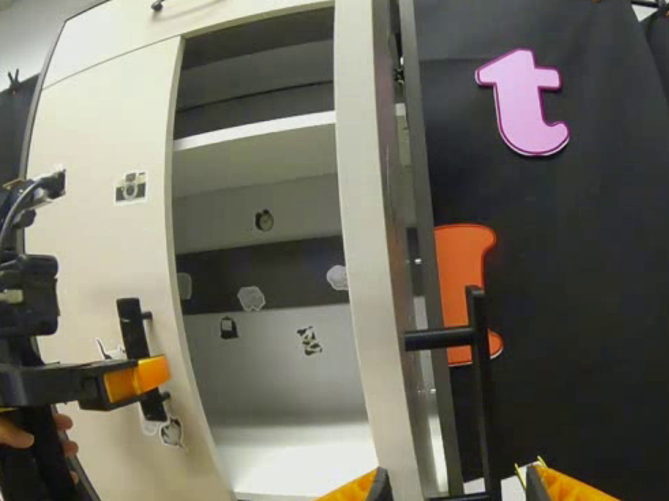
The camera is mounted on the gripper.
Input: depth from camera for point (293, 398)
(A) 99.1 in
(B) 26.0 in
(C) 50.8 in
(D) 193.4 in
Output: (B)
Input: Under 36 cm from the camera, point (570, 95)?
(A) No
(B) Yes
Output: (A)
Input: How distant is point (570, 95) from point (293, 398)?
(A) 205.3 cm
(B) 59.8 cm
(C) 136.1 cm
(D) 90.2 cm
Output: (D)
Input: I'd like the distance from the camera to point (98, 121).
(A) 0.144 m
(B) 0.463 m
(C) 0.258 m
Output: (B)
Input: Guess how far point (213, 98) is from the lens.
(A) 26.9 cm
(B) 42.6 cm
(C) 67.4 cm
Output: (C)
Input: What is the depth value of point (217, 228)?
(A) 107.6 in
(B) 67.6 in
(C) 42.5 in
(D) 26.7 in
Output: (D)
